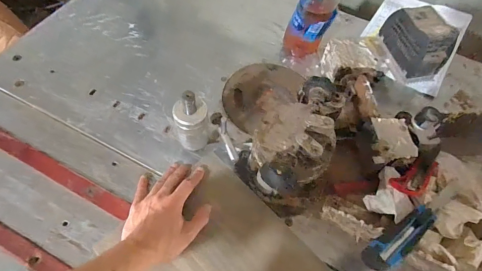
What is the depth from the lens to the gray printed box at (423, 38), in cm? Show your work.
Opposite edges: (388, 16), (444, 64)
True span parallel to the image plane ≈ 16.1 cm
Span in the image = √((444 − 388)² + (64 − 16)²) = 74 px
Focal length ≈ 300 px
Distance = focal length × true span / span in the image = 300 × 16.1 / 74 = 65.3 cm
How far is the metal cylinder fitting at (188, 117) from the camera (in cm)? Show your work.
Opposite edges: (188, 90), (193, 151)
True span parallel to the image plane ≈ 10.2 cm
Span in the image = √((193 − 188)² + (151 − 90)²) = 61 px
Distance = focal length × true span / span in the image = 300 × 10.2 / 61 = 50.2 cm
